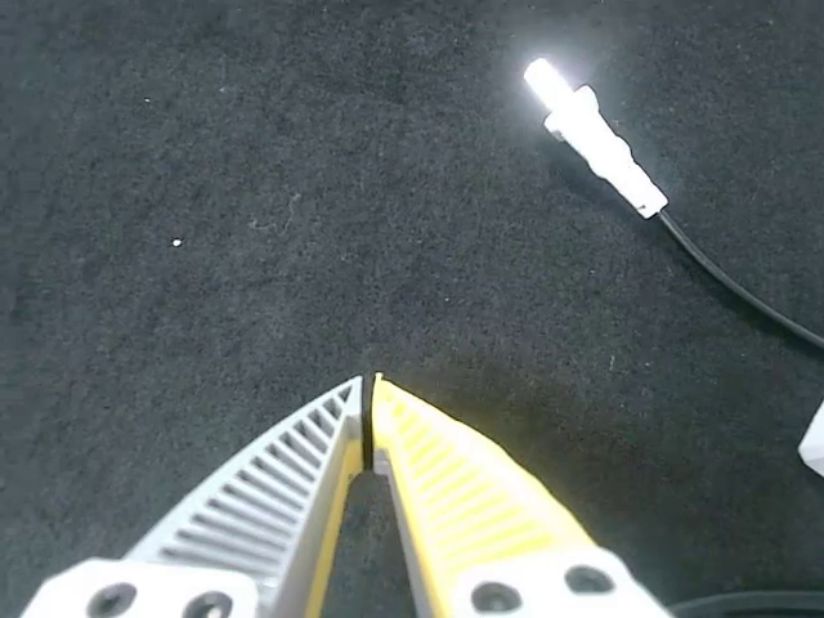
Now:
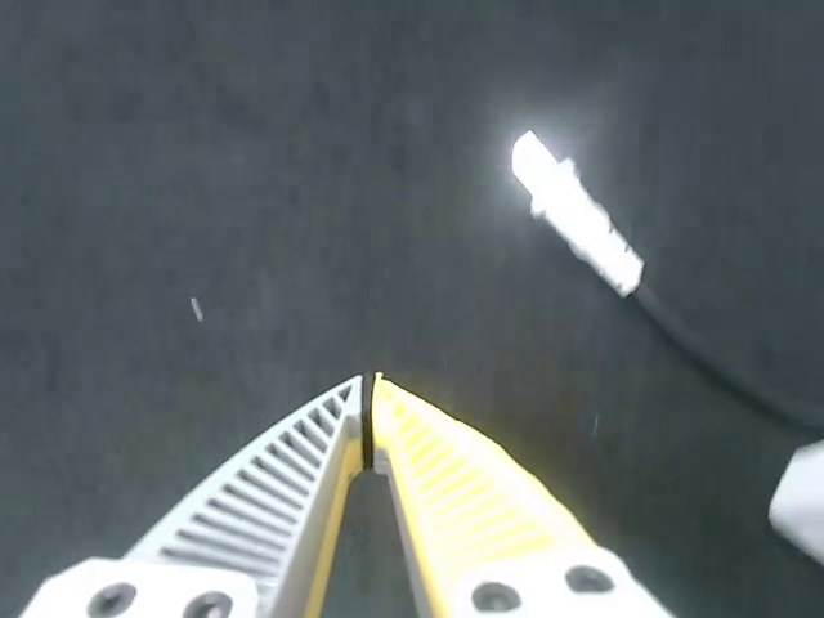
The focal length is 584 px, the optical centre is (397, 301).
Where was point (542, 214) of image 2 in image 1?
[557, 133]
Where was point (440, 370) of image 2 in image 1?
[447, 309]
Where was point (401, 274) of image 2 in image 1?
[402, 207]
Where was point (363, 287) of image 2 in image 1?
[362, 222]
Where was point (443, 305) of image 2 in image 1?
[449, 240]
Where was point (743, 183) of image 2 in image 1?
[777, 98]
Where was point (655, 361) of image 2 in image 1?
[680, 294]
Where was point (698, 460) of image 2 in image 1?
[725, 399]
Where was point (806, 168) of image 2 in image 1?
out of view
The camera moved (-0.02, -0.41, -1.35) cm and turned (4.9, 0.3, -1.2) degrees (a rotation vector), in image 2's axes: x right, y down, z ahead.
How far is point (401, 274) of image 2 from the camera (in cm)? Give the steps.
In image 1: (402, 207)
Lens distortion: small
With the camera's turn undone = (402, 207) rotated by (-4.9, -0.3, 1.2) degrees = (400, 258)
Shift in y = 258 - 274 = -16 px
Pixels from centre = 258 - 301 = -43 px
Depth = (focal length * move down - pixels from centre * move ahead) / shift = (584 * (-0.41) - (-43) * (-1.35)) / (-16) = (-239.44 - 58.05) / (-16) = -297.49 / (-16) = 18.6 cm
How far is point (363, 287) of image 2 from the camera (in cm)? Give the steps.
In image 1: (362, 222)
Lens distortion: small
With the camera's turn undone = (362, 222) rotated by (-4.9, -0.3, 1.2) degrees = (360, 272)
Shift in y = 272 - 287 = -15 px
Pixels from centre = 272 - 301 = -29 px
Depth = (focal length * move down - pixels from centre * move ahead) / shift = (584 * (-0.41) - (-29) * (-1.35)) / (-15) = (-239.44 - 39.15) / (-15) = -278.59 / (-15) = 18.6 cm
